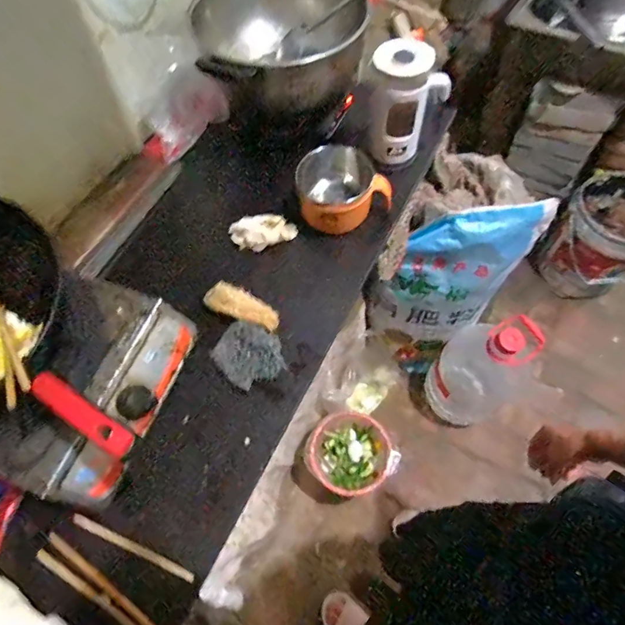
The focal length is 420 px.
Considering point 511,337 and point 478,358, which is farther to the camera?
point 478,358

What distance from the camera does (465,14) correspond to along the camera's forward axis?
1.571 m

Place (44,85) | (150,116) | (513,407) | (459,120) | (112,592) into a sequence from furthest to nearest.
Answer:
(459,120) > (513,407) > (150,116) > (44,85) > (112,592)

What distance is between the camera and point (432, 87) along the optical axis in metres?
0.743

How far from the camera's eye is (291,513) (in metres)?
1.209

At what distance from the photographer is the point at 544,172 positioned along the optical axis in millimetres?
1470

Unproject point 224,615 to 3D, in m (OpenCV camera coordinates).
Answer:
(-0.212, 0.737, 1.020)

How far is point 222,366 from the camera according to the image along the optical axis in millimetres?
680

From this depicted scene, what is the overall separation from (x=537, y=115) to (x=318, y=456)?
1.259 metres

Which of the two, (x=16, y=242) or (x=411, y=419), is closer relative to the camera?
(x=16, y=242)

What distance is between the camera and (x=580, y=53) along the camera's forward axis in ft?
3.726

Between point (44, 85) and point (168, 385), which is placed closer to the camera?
point (168, 385)

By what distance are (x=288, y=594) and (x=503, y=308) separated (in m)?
1.198

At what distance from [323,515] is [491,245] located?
87.1 centimetres

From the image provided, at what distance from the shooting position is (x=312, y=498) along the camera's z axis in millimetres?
1245

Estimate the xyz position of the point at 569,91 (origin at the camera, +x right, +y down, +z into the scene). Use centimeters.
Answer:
(76.0, -65.3, 124.8)

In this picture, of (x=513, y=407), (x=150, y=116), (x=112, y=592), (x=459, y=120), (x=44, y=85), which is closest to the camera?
(x=112, y=592)

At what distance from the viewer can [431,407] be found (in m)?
1.338

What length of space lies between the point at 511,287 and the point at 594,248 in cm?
30.0

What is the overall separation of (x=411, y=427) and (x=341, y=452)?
0.298 metres

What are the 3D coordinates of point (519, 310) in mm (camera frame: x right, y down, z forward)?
(781, -6, 1581)

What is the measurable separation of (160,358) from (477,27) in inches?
64.15

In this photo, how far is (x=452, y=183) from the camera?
0.952 m
